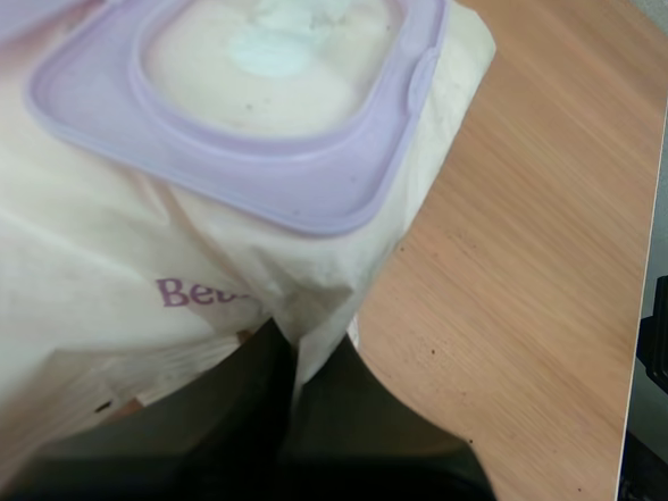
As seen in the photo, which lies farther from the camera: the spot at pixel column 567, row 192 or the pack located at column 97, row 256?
spot at pixel column 567, row 192

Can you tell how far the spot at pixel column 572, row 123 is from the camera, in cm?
30.5

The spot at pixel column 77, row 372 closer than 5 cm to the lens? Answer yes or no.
no

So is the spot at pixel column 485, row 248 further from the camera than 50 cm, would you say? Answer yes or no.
no

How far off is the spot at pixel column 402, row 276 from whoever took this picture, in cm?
17.7

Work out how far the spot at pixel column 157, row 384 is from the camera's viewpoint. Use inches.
5.2

